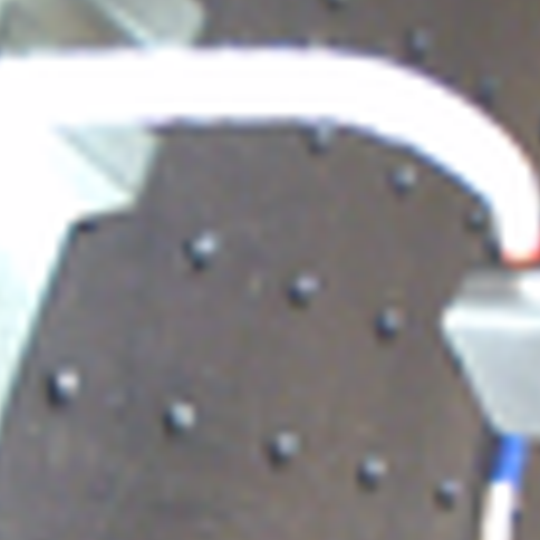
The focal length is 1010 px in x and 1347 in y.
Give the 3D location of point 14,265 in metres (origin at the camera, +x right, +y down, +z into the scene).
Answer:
(-0.042, -0.001, 0.165)

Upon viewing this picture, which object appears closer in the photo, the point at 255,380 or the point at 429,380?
the point at 255,380

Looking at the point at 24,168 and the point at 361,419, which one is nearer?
the point at 24,168

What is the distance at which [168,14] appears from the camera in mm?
156

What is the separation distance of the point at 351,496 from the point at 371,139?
58mm

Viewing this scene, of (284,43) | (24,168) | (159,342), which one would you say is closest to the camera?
(24,168)

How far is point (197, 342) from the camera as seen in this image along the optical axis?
190 millimetres

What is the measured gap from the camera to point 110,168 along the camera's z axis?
0.149 metres

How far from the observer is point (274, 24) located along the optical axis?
0.203 meters

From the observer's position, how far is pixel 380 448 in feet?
0.709

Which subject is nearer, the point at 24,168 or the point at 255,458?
the point at 24,168

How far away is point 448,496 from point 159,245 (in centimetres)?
8.9

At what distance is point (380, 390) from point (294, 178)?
40 mm

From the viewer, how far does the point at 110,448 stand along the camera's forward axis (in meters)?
0.178

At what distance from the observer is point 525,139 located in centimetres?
24.9

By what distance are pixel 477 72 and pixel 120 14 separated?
0.114m

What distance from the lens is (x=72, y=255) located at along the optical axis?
17.5cm

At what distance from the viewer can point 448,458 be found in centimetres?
22.9

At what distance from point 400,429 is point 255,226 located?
0.050 m

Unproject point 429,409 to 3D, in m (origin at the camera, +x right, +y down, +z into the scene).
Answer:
(0.036, 0.024, 0.225)

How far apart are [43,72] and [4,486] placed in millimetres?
63

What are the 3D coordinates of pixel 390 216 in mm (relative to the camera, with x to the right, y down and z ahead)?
(26, -9, 220)

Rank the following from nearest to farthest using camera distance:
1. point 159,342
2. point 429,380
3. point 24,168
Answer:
1. point 24,168
2. point 159,342
3. point 429,380
